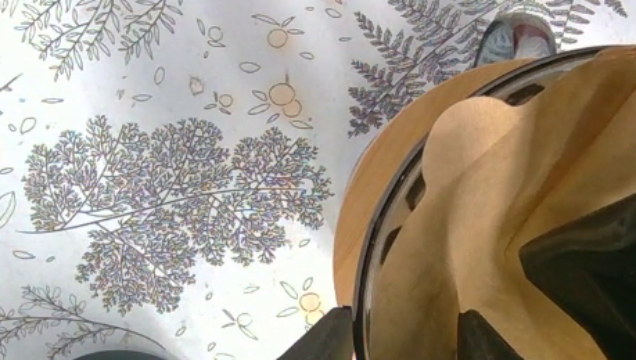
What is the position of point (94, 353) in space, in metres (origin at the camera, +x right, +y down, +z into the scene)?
(-0.100, 0.079, 0.281)

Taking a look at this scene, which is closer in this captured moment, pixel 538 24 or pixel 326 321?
pixel 326 321

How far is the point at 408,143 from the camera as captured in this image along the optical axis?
167 mm

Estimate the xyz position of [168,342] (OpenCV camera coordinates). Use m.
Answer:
(-0.068, 0.076, 0.284)

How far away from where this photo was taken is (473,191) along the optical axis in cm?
12.5

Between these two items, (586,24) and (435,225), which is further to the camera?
(586,24)

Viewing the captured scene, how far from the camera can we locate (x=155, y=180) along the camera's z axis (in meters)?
0.280

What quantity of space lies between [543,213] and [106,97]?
0.208 meters

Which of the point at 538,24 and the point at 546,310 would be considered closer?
the point at 546,310

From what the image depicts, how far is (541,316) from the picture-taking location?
0.140 meters

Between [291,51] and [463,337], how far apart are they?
0.589 ft

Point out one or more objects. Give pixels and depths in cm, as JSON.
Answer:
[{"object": "coffee filter", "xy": [517, 183], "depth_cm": 12.5}, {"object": "dripper", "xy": [462, 238], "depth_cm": 13.1}]

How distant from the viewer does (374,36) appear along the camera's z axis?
0.897ft

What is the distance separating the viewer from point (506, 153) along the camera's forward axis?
4.71 inches

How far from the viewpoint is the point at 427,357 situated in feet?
0.443

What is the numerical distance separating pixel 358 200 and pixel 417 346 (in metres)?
0.051

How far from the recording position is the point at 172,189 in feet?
0.919

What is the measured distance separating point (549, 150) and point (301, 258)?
174mm
